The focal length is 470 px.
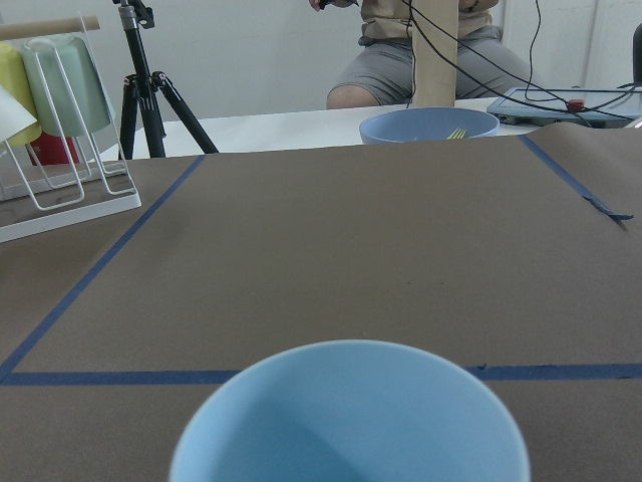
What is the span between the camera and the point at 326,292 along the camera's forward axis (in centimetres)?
31.3

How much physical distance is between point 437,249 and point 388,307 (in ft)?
0.263

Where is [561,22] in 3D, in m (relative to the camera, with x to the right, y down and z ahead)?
(1.139, -1.051, 2.208)

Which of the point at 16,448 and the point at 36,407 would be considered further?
the point at 36,407

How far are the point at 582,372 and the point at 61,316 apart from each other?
317 millimetres

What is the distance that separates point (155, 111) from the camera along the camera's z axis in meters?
0.734

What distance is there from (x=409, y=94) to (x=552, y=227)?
1.090 m

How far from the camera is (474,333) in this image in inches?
10.39

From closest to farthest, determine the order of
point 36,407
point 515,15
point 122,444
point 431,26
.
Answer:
point 122,444, point 36,407, point 431,26, point 515,15

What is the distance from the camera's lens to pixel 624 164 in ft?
1.515

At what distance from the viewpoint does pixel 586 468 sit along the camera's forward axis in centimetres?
18.7

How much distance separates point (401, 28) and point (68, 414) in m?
1.464

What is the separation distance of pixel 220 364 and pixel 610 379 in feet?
0.658

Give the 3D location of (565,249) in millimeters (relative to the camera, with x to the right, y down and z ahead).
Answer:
(174, 4, 333)

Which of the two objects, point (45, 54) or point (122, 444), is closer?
point (122, 444)

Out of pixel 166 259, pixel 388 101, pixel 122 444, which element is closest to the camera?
pixel 122 444

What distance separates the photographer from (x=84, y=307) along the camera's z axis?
0.323 m

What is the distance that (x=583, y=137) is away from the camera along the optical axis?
0.536 metres

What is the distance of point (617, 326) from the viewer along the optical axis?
258 mm

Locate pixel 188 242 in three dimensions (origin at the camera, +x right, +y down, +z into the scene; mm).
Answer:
(-113, -1, 395)

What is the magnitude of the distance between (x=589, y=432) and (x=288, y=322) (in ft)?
0.542

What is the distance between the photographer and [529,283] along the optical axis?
30.2 cm

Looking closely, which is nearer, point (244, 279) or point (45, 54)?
point (244, 279)
